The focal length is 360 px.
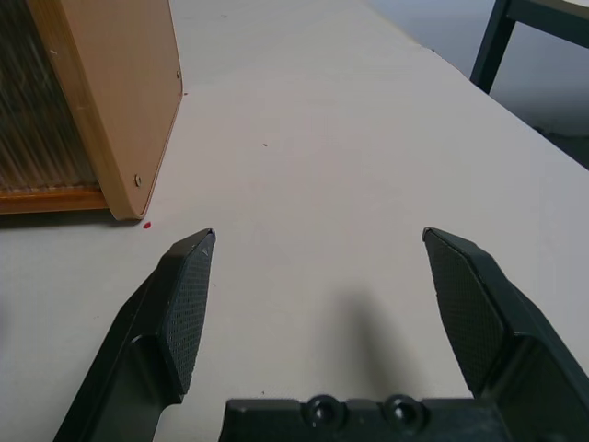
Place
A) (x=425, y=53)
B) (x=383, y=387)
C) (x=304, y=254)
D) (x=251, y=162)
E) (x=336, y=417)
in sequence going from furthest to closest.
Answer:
1. (x=425, y=53)
2. (x=251, y=162)
3. (x=304, y=254)
4. (x=383, y=387)
5. (x=336, y=417)

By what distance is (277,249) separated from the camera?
0.171 metres

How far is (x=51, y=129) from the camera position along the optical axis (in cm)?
15.0

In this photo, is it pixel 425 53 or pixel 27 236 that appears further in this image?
pixel 425 53

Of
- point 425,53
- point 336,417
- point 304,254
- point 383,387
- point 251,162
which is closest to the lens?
point 336,417

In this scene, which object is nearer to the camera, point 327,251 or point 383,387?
point 383,387

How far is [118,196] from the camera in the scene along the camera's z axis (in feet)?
0.545

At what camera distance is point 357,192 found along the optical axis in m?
0.202

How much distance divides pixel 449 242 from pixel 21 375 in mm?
140

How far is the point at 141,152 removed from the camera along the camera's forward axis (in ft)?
0.612

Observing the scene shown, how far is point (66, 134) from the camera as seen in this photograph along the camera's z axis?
5.97 inches

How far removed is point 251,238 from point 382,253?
6.2 cm

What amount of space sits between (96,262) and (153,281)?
0.098m

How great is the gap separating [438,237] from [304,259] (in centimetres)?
7.8

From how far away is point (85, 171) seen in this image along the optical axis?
0.165 m

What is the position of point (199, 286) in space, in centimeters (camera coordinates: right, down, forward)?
(-2.3, 1.7, 9.1)

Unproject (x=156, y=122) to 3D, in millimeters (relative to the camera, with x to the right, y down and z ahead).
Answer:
(-78, -57, 212)

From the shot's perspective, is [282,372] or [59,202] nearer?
[282,372]

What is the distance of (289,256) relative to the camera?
0.551ft

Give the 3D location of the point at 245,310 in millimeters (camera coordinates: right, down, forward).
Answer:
(-18, 36, 145)

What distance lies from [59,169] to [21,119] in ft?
0.084

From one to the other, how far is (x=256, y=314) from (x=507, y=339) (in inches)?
3.75

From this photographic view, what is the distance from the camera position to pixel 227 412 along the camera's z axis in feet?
0.202
